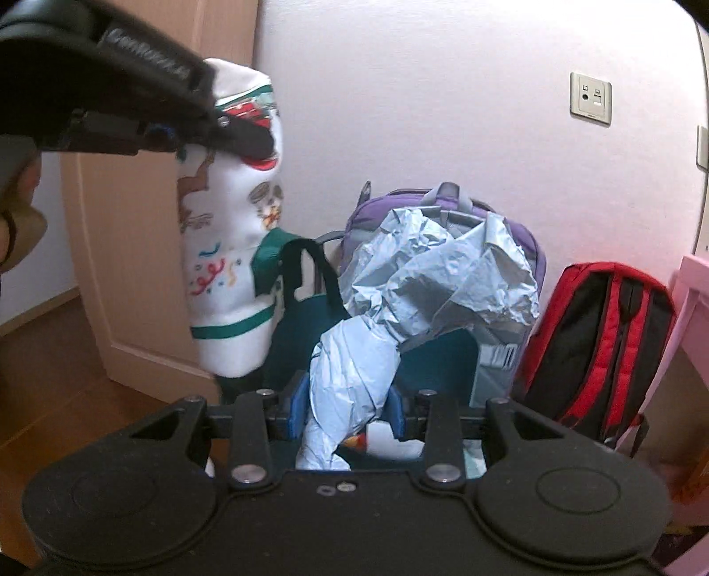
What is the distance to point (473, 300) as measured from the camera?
0.364ft

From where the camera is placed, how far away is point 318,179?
2.251 feet

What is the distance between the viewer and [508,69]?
43.3 centimetres

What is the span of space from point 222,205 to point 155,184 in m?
0.741

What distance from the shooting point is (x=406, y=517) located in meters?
0.046

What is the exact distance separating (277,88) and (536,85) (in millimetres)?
546

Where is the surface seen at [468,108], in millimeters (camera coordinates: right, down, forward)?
(217, -352, 500)

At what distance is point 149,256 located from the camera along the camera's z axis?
2.625 feet

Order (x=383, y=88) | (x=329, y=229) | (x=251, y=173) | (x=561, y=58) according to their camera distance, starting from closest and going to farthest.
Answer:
1. (x=251, y=173)
2. (x=561, y=58)
3. (x=383, y=88)
4. (x=329, y=229)

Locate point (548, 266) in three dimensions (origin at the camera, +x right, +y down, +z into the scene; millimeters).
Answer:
(376, -66, 538)

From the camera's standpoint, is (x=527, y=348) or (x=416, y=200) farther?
(x=527, y=348)

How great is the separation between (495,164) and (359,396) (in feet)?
1.833

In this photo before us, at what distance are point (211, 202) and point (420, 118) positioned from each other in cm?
53.4

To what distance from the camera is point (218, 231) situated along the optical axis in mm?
155

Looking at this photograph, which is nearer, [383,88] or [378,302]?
[378,302]

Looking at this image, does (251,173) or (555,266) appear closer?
(251,173)

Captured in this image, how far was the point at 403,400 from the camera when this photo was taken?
0.335 ft

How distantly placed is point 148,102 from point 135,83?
0.045 ft

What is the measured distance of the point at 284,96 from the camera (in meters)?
0.630

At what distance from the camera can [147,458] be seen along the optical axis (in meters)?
0.054

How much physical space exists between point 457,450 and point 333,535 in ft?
0.112

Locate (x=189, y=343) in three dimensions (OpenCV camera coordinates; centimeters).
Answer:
(-48.0, 12.7, 90.7)

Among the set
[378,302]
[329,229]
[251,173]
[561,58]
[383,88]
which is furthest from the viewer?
[329,229]
